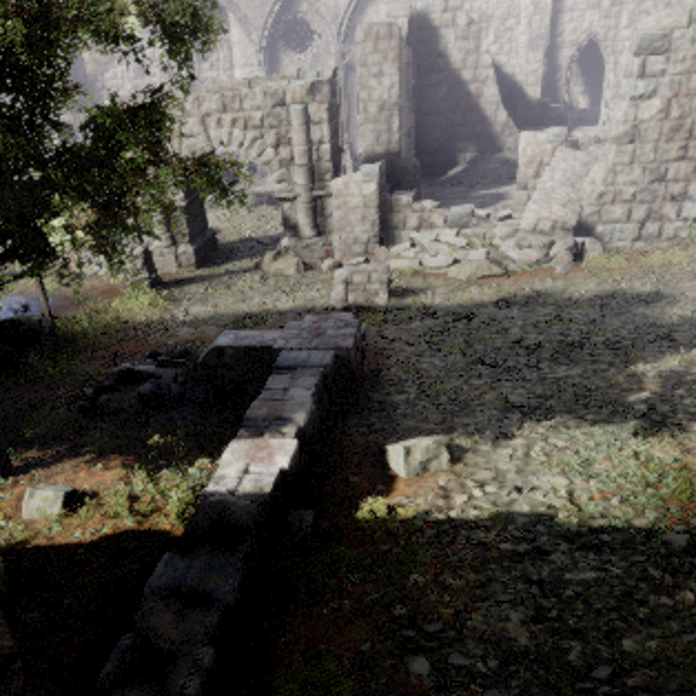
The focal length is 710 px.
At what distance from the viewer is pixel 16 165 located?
25.7 feet

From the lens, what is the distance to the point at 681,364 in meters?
12.7

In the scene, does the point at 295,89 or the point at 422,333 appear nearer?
the point at 422,333

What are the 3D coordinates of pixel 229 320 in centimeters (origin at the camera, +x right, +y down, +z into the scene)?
(-301, -60, 1756)

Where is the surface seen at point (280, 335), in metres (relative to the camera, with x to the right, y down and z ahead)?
(-1.21, -0.14, 12.12)

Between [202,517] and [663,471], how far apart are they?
5.89m

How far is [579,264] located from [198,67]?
27147mm

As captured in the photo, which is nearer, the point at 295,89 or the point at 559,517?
the point at 559,517

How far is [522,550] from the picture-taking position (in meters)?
8.03

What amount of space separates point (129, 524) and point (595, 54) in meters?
44.5

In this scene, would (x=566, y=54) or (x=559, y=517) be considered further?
(x=566, y=54)

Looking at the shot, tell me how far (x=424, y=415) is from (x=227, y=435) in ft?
10.4

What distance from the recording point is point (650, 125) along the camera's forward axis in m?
19.2

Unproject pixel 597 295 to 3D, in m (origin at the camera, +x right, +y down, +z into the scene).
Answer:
(5.32, -0.98, 16.71)

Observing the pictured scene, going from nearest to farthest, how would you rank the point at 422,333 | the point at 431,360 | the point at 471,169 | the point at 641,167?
1. the point at 431,360
2. the point at 422,333
3. the point at 641,167
4. the point at 471,169

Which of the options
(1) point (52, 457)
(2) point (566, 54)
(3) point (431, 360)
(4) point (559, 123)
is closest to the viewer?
(1) point (52, 457)

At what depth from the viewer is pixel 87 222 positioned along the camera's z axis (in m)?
7.09

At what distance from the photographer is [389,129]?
24.6 m

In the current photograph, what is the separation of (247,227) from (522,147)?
32.7 feet

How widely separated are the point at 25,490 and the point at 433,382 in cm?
687

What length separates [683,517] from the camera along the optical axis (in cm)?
849

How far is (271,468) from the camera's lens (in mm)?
8236

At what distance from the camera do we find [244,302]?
18.8 meters
